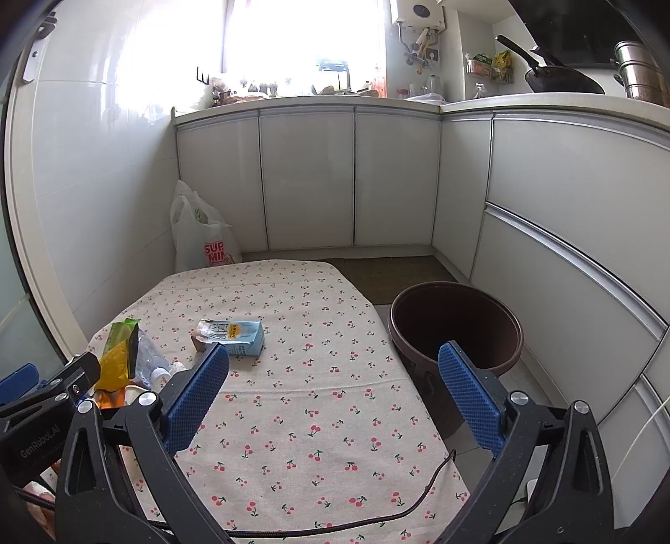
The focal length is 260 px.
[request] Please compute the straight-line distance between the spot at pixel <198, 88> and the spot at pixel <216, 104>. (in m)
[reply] 0.190 metres
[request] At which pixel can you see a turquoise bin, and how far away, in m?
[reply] The camera can't see the turquoise bin from here.
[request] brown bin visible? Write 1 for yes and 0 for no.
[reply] 1
